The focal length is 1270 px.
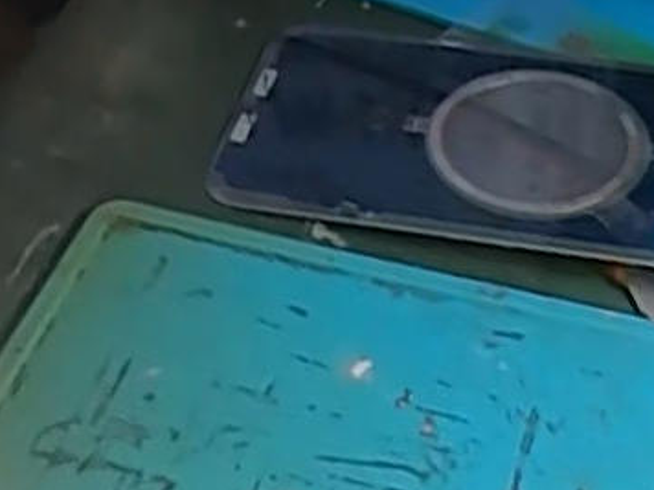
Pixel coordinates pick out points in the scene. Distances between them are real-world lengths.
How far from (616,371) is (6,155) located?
0.513 ft

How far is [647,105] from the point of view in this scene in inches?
12.89

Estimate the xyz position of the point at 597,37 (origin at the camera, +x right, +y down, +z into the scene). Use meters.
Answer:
(0.076, -0.058, 0.351)

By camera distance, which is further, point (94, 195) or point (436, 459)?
point (94, 195)

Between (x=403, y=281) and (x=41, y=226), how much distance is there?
86 millimetres

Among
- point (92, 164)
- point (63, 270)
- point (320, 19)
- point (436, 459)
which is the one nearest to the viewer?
point (436, 459)

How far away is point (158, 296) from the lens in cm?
29.1

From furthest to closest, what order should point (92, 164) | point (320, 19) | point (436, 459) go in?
point (320, 19) > point (92, 164) > point (436, 459)

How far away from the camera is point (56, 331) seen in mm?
279

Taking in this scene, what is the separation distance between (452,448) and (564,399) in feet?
0.093

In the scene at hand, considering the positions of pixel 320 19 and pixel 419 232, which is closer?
pixel 419 232

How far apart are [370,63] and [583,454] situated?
0.152 metres

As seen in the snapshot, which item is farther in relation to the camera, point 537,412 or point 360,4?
point 360,4

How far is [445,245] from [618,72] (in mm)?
77

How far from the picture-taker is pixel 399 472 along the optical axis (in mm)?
255

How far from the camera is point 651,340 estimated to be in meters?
0.282

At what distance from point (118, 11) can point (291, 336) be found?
0.128 meters

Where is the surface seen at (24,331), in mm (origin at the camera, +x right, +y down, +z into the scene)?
(-64, 18, 278)

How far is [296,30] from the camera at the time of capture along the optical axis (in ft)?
1.221

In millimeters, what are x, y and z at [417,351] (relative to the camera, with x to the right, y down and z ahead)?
(20, 23, 278)

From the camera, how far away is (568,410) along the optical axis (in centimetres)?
26.8

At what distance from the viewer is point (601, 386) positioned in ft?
0.897

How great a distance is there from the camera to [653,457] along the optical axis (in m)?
0.258
